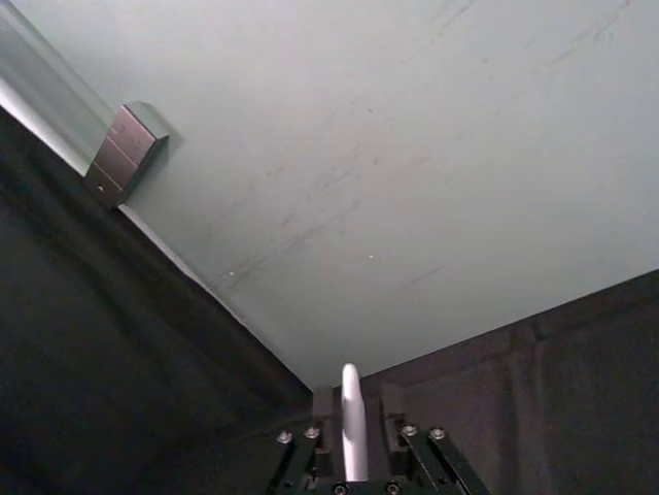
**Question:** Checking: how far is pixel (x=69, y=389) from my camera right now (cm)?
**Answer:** 84.2 cm

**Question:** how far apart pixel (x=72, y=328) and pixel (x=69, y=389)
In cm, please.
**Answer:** 12.5 cm

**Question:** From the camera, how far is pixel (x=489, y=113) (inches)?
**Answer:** 23.4 in

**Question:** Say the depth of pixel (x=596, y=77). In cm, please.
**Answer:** 53.0 cm

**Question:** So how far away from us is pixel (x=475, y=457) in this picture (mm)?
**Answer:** 316 mm

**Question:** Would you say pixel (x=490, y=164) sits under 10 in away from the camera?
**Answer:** no

